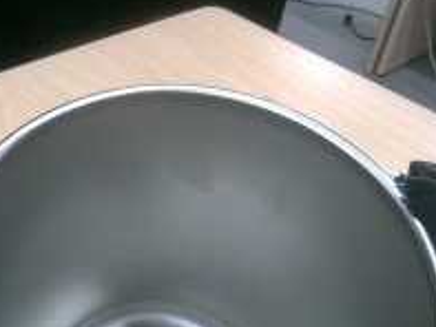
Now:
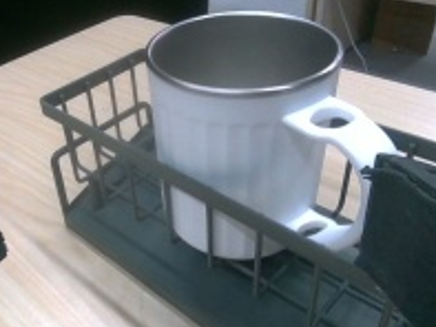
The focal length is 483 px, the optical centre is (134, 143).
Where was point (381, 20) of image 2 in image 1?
out of view
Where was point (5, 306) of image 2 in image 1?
out of view
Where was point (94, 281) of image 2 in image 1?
out of view
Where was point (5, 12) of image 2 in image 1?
out of view
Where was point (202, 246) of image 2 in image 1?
out of view
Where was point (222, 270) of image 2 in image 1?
out of view
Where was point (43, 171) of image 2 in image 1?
hidden
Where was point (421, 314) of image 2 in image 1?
on the gripper
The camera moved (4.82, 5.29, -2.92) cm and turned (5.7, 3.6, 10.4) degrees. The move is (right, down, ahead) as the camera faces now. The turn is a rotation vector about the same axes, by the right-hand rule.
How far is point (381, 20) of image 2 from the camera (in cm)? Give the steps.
In image 1: out of view, so can't triangulate
Depth: about 192.8 cm
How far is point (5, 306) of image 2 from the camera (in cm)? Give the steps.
In image 1: out of view, so can't triangulate
Depth: about 29.4 cm
